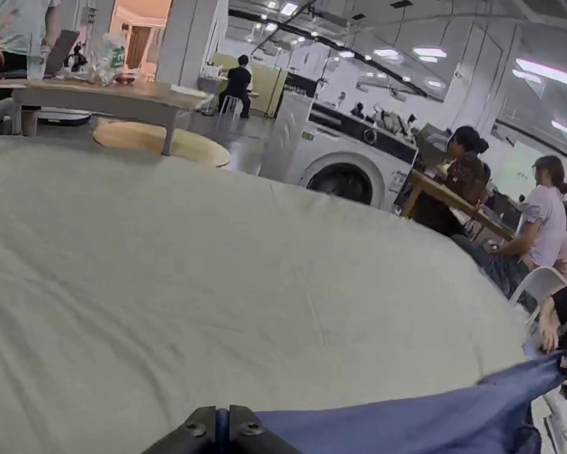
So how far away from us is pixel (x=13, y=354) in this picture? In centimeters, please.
I'd say 17 cm.
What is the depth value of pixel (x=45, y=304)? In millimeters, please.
Around 234 mm.
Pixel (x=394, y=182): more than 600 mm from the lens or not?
yes
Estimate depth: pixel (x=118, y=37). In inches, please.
I'd estimate 28 in.
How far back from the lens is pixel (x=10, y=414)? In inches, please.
About 5 in.
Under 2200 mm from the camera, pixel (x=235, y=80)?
no
